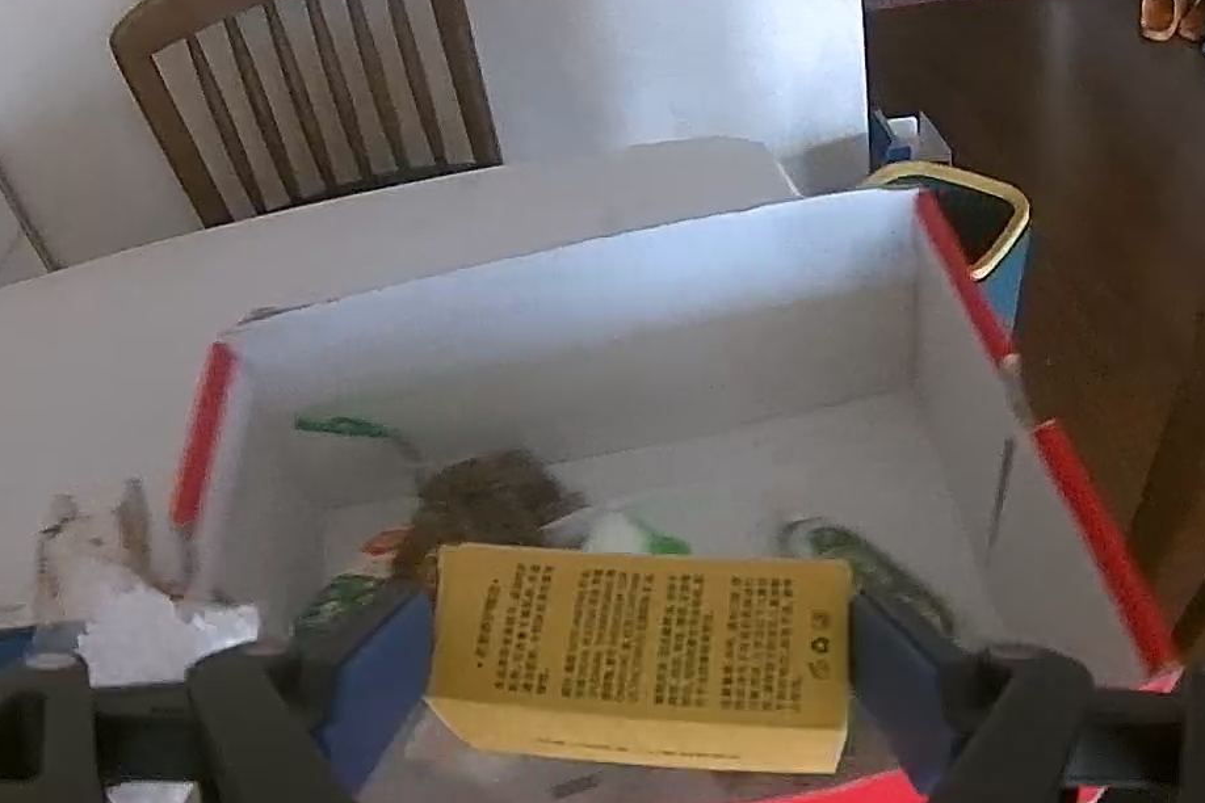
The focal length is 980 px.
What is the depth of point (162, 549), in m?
0.432
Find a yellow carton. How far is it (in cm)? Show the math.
Position in the image: (569, 658)
Opposite edges: (635, 763), (644, 556)
Size in the image = √((644 − 635)² + (763 − 556)²) = 207 px
True size ≈ 3.1 cm
Depth = focal length × true size ÷ size in the image = 980 × 3.1 ÷ 207 = 14.7 cm
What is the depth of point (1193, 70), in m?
1.961
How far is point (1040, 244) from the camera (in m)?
1.618
